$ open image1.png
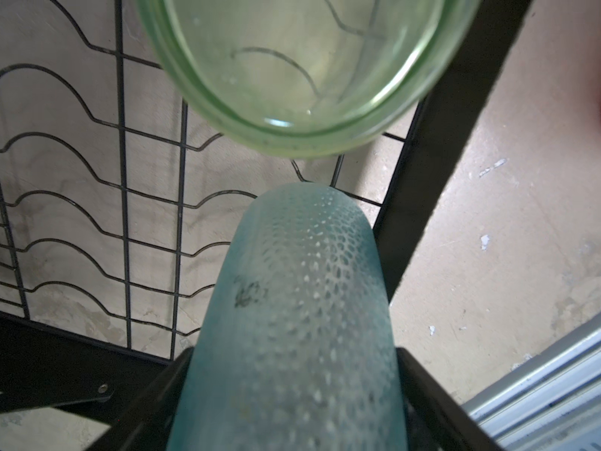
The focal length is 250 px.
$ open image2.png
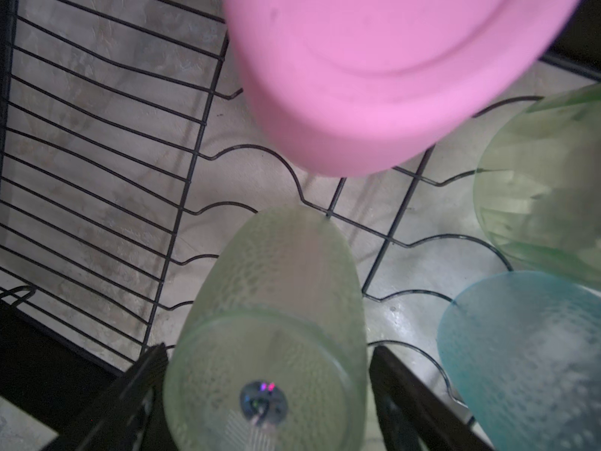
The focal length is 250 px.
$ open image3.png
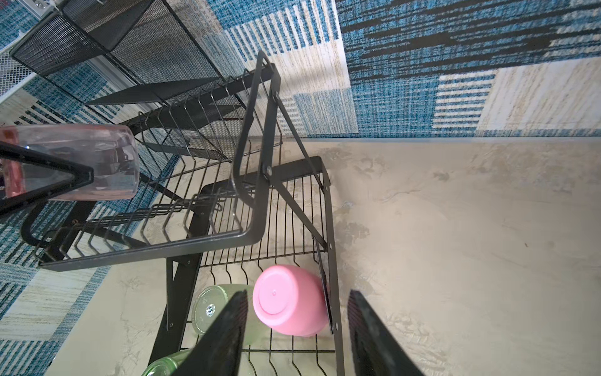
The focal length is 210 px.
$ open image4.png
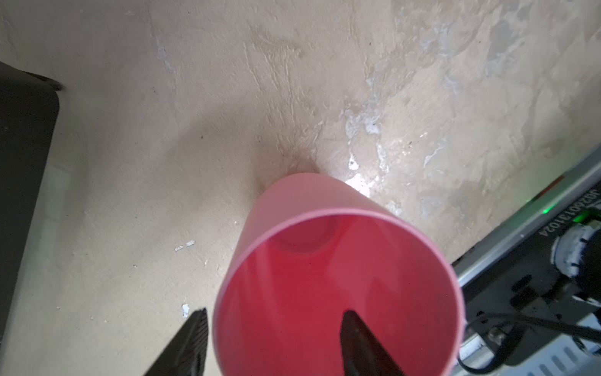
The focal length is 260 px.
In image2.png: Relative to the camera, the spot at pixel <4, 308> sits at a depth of 18 centimeters.
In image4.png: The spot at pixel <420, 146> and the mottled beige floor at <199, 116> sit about 15 centimeters from each other.
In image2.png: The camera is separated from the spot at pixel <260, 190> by 16 centimeters.
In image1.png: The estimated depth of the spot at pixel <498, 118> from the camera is 15 centimeters.
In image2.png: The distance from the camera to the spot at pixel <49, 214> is 18 centimeters.
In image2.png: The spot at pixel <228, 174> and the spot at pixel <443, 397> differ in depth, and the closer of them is the spot at pixel <228, 174>.
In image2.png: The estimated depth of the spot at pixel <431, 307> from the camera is 17 centimeters.
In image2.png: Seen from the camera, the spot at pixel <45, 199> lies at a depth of 17 centimeters.
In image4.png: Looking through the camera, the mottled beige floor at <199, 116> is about 16 centimeters away.
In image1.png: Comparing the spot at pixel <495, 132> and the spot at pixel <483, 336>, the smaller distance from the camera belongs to the spot at pixel <495, 132>.
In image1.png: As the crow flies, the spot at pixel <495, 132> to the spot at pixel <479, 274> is 10 centimeters.
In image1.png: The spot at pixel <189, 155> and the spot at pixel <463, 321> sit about 24 centimeters from each other.
